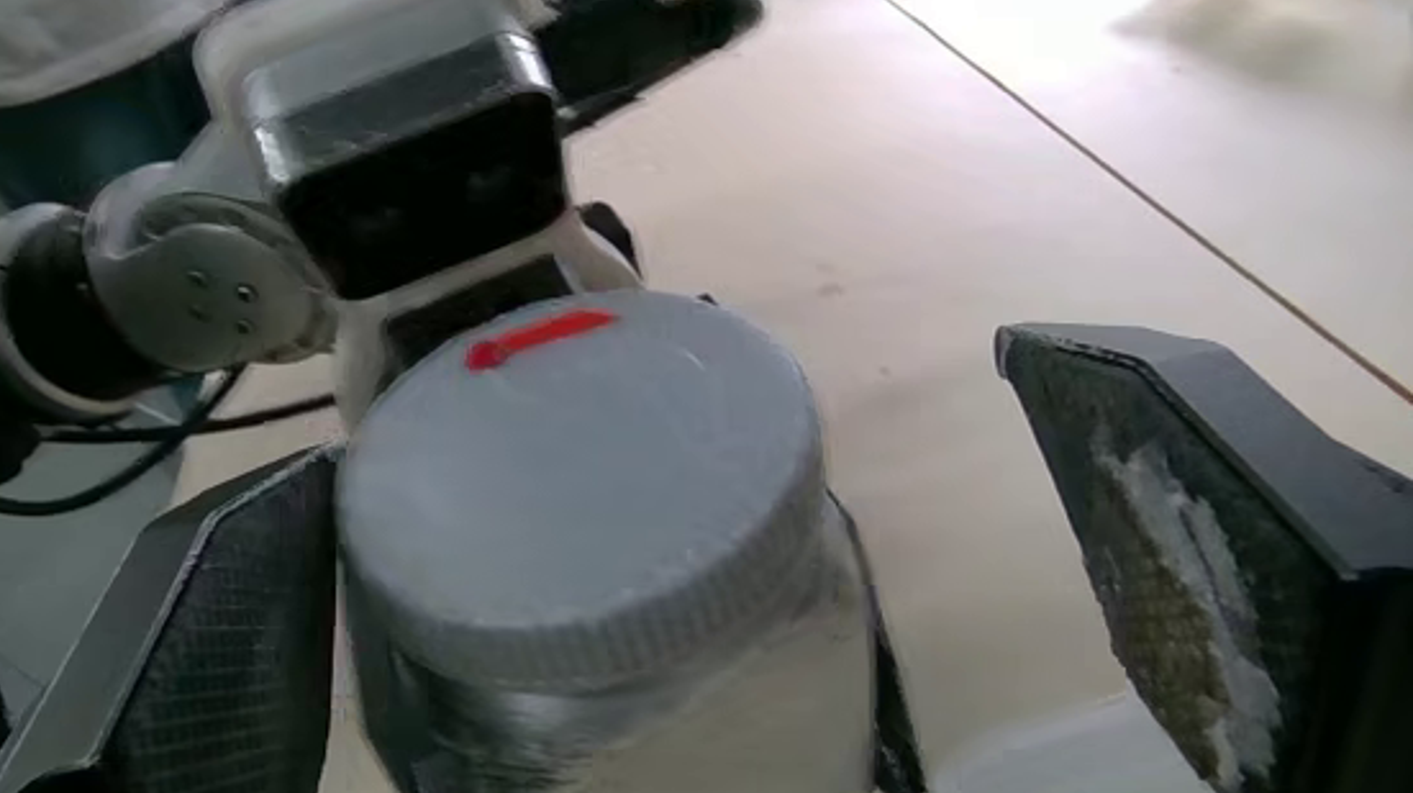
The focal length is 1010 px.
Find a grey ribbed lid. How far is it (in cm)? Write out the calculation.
Location: (583, 514)
Opposite edges: (343, 535), (818, 451)
Span in pixels = √((818 − 343)² + (535 − 451)²) = 482 px
Real span ≈ 4.4 cm
Distance from the camera = focal length × real span / span in pixels = 1010 × 4.4 / 482 = 9.2 cm
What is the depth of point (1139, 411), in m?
0.076
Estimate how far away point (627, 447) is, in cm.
9.2
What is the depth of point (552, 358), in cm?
10.5
